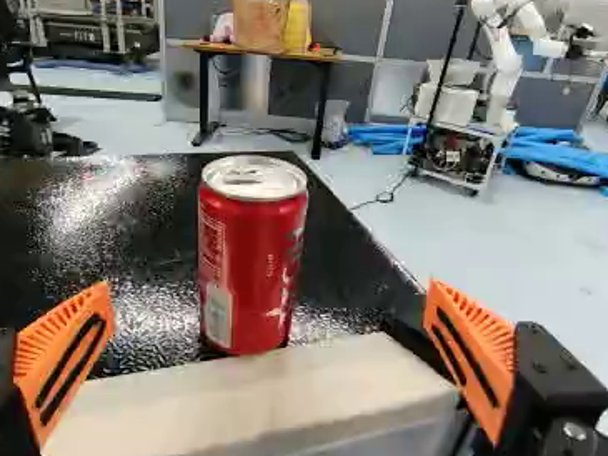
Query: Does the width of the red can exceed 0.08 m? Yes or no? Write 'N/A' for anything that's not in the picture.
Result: no
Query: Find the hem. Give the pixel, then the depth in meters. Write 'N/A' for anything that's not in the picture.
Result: N/A
